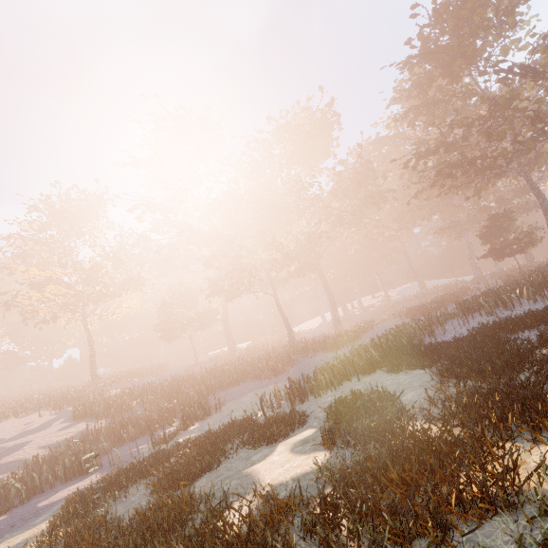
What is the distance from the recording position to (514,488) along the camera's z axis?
3.93 m

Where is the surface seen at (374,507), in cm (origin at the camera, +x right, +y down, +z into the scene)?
(156, 360, 456)

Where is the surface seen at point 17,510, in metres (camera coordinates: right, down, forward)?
(-11.20, 10.36, 13.33)

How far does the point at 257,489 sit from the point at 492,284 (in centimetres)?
4170

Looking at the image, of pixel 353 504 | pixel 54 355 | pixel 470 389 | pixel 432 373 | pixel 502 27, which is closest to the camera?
pixel 353 504

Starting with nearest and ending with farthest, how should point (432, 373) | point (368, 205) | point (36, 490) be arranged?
point (432, 373)
point (36, 490)
point (368, 205)

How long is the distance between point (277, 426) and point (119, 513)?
17.5 feet

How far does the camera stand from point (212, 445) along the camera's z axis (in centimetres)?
1157

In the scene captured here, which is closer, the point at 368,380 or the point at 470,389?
the point at 470,389

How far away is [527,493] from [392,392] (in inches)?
246

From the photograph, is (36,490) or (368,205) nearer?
(36,490)

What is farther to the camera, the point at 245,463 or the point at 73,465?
the point at 73,465

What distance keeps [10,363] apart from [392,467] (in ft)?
256

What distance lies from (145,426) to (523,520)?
2284 centimetres

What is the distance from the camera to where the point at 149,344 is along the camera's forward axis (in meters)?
63.7

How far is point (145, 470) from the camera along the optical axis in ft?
36.9

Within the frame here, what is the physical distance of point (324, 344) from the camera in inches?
1284

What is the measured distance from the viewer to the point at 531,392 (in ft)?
20.6

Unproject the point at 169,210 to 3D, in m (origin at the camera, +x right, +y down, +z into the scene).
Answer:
(-14.04, -8.45, 41.43)

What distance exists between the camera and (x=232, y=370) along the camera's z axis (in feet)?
102

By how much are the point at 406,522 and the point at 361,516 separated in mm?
633

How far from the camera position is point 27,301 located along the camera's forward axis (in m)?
35.9

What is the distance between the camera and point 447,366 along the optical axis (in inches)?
392
